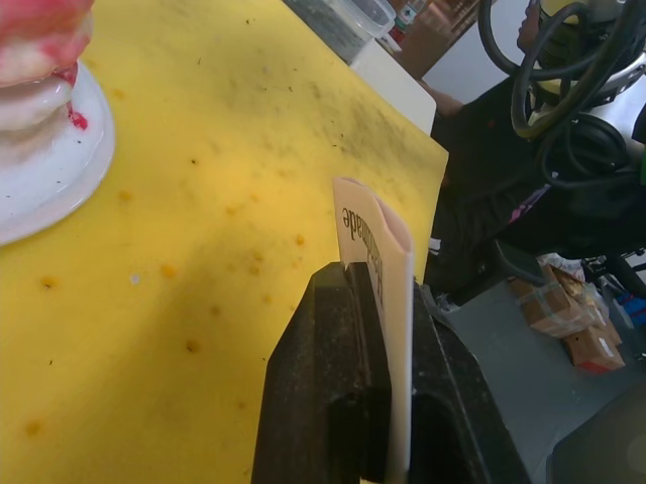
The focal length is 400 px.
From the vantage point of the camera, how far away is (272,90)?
26.9 cm

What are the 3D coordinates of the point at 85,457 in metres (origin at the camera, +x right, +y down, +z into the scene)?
(-0.061, 0.055, 0.101)

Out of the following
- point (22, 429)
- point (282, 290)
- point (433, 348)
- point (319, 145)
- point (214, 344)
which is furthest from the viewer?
point (319, 145)

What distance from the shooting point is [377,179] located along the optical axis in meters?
0.296

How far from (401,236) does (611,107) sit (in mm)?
323

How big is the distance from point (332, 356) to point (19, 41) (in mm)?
106

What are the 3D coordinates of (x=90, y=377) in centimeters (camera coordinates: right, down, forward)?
(-6.5, 3.8, 11.0)

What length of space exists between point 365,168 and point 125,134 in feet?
0.562

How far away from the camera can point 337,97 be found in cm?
33.3

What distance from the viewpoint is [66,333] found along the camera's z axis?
0.113 meters

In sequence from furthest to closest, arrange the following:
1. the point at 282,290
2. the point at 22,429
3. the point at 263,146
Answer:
the point at 263,146
the point at 282,290
the point at 22,429

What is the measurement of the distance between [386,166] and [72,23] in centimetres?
24.3

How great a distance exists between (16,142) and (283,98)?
0.182 metres

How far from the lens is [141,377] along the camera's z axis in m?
0.118

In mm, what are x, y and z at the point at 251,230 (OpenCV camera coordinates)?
(-33, -5, 183)

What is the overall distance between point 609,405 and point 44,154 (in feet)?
0.975

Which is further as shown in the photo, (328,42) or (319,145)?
(328,42)

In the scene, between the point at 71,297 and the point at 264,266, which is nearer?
the point at 71,297

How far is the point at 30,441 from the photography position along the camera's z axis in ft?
0.316

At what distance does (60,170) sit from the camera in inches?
4.99

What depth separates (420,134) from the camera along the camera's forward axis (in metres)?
0.413

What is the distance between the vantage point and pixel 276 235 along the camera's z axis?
0.631 ft
